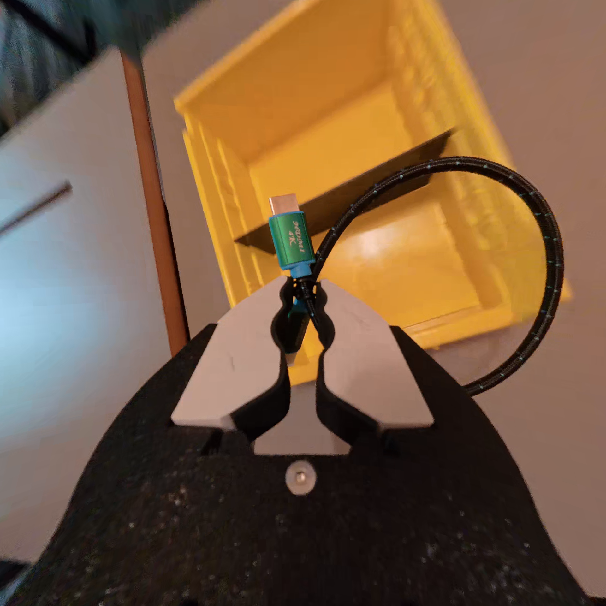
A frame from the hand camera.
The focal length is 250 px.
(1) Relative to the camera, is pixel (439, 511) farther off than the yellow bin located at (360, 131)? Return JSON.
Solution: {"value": false}
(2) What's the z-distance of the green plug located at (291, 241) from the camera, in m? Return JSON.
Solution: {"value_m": 0.132}
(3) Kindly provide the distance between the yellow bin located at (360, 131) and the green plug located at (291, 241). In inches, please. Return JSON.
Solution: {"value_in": 9.1}
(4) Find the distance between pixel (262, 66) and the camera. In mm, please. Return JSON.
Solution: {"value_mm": 234}
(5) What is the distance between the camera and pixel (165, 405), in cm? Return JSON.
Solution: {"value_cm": 6.6}
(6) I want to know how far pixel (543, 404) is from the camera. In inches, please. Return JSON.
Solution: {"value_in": 8.8}
